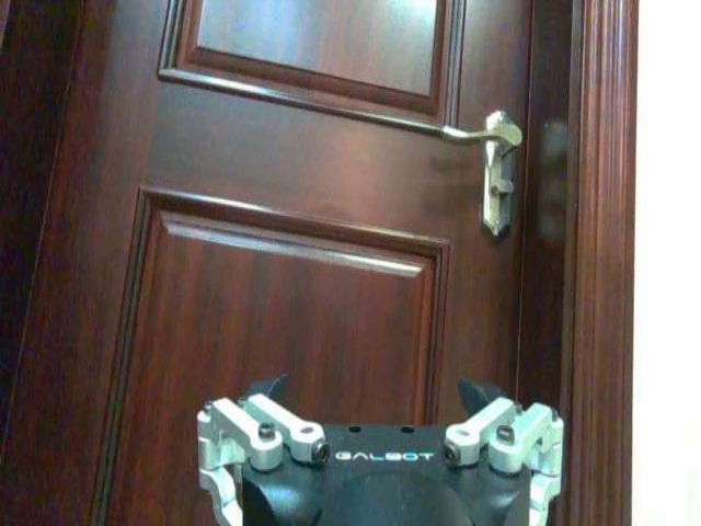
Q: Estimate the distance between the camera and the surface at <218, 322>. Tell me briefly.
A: Close to 48.4 cm.
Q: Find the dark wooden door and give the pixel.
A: <296, 252>
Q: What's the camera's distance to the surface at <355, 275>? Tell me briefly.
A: Depth: 50.7 cm.
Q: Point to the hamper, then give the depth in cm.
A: I can't find the hamper in this picture.
